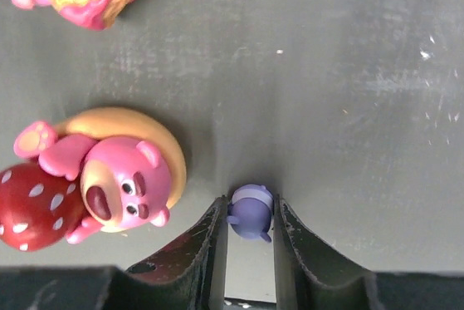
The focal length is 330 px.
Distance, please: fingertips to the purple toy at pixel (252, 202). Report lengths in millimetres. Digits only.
10
